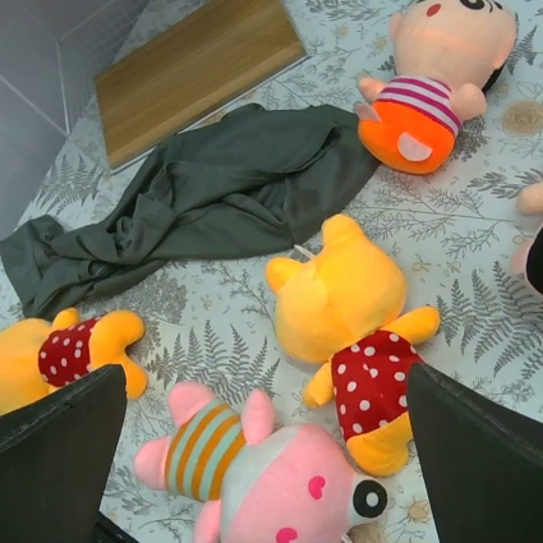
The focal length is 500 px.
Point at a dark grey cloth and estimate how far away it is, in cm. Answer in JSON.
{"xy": [245, 185], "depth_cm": 54.5}
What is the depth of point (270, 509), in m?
0.355
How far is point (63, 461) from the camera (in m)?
0.105
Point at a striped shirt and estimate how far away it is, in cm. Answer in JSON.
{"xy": [208, 441], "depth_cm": 41.5}
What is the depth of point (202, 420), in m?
0.429
